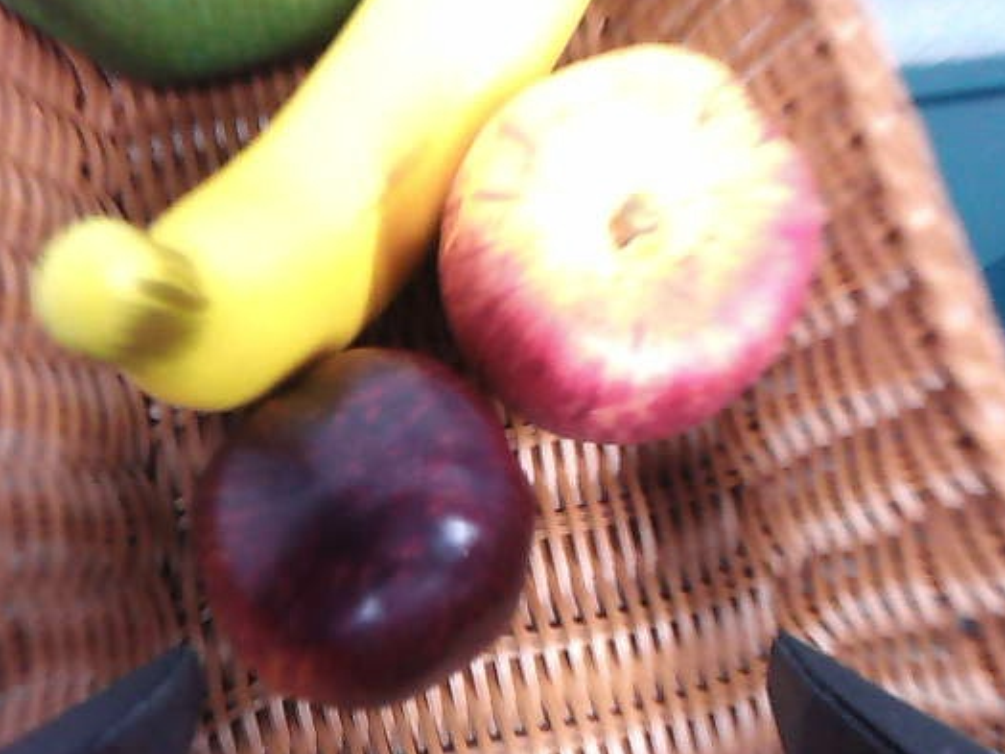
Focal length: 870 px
Query: For this image, determine the depth of the banana.
Result: Depth: 149 mm.
Query: How wide does the hand have to open to take the plum?
Result: I'd say 56 mm.
Query: The plum — depth?
Result: I'd estimate 132 mm.
Query: Which sits in front relative to the camera, the wicker basket or the red-yellow apple?
Result: The red-yellow apple, by the look of it.
